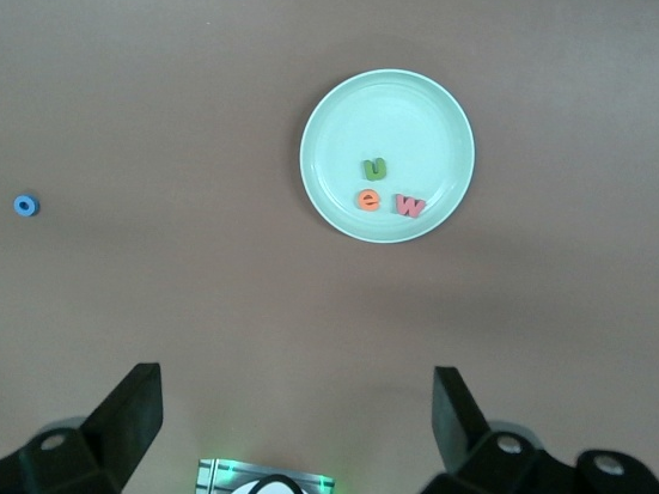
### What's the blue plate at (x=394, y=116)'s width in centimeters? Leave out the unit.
20

